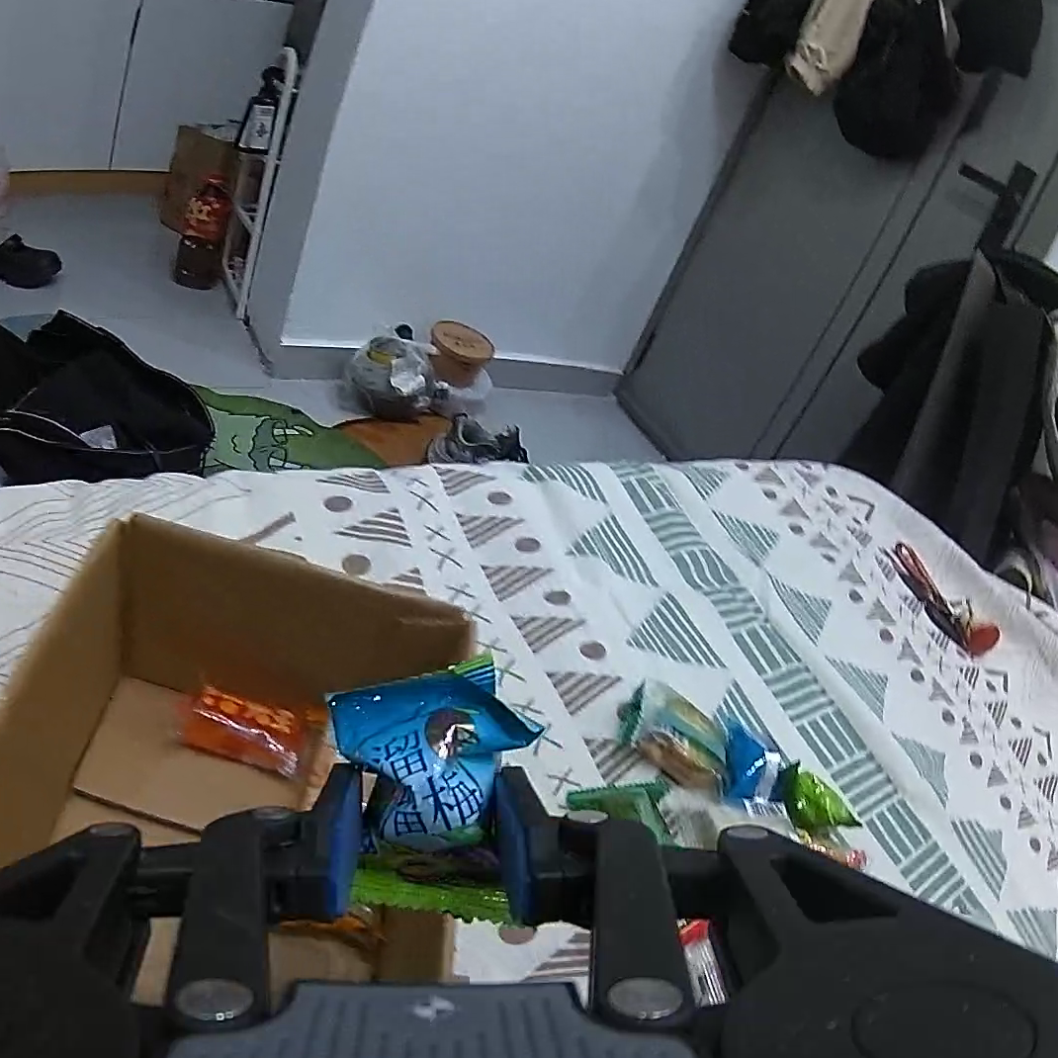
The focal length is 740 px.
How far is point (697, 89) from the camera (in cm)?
121.1
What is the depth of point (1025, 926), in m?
0.352
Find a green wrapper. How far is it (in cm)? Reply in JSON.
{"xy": [429, 894], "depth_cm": 13.5}
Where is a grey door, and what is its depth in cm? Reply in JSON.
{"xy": [835, 276], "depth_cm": 123.1}
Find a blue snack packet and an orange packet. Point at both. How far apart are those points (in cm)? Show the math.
Blue snack packet: at (434, 752), depth ≈ 14.2 cm
Orange packet: at (241, 731), depth ≈ 30.7 cm
Difference in the image plane ≈ 8.6 cm
Depth difference = 30.7 - 14.2 = 16.5 cm
Straight-line distance = √(difference in the image plane² + depth difference²) = √(8.6² + 16.5²) = 18.6 cm
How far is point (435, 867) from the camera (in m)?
0.136
